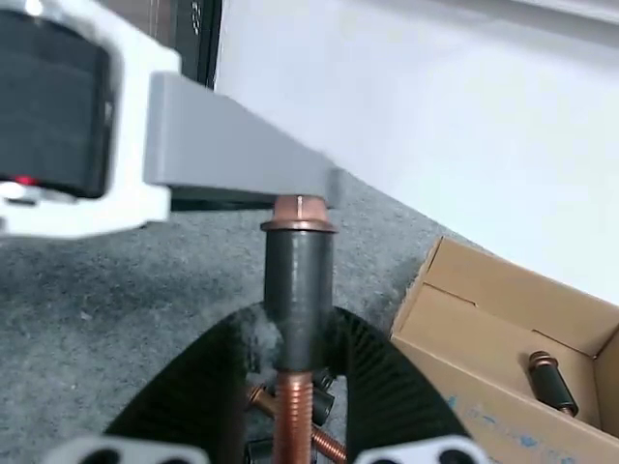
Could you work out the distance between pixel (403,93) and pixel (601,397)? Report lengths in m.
0.356 m
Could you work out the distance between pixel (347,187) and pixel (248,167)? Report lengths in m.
0.434 m
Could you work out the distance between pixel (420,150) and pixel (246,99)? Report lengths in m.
0.310 m
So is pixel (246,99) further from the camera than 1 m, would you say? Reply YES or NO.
NO
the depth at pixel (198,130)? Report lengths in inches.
4.0 in
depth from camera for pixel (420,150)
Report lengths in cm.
50.9 cm
